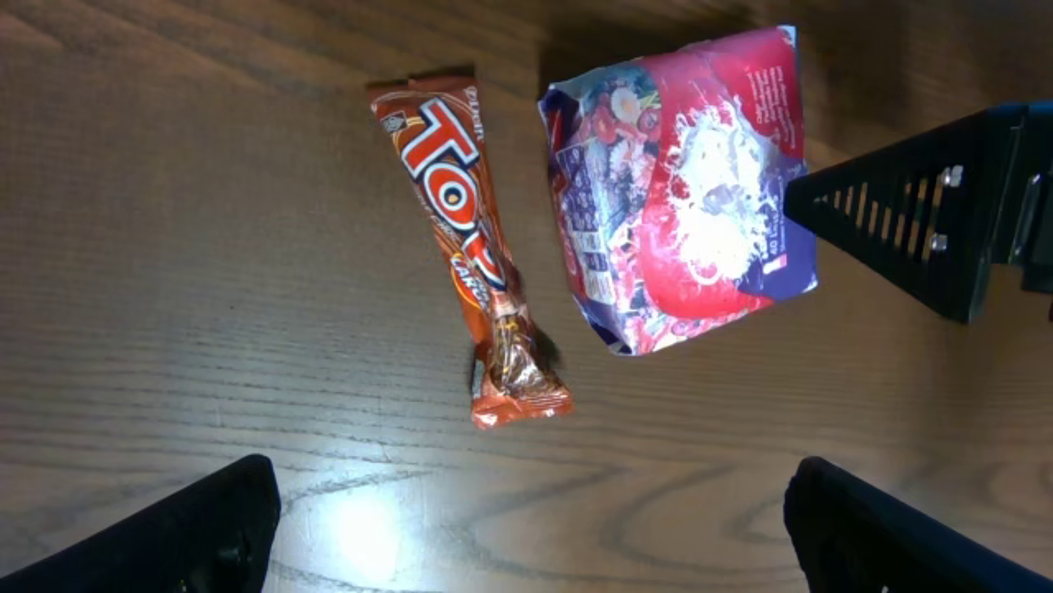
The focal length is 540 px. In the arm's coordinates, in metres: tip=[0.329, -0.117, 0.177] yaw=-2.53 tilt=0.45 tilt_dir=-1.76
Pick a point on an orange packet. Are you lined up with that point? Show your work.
Orange packet: at (425, 109)
Where the gripper would land: (409, 310)
Offset right in the image ≈ 0.006 m
Offset up in the image ≈ 0.094 m
Image right, in the arm's axes = (cos(yaw), sin(yaw)) = (cos(-2.53), sin(-2.53)) = (-0.819, -0.574)
Image up, in the arm's axes = (-sin(yaw), cos(yaw)) = (0.574, -0.819)
Move = offset right × image right + offset up × image up = 0.006 × (-0.819, -0.574) + 0.094 × (0.574, -0.819) = (0.049, -0.080) m
Goal = tip + move = (0.329, -0.117) + (0.049, -0.080) = (0.378, -0.197) m
Length of the move = √(0.049² + (-0.080)²) = 0.094 m
Lined up (within 0.02 m)? 0.094 ≥ 0.02, so no
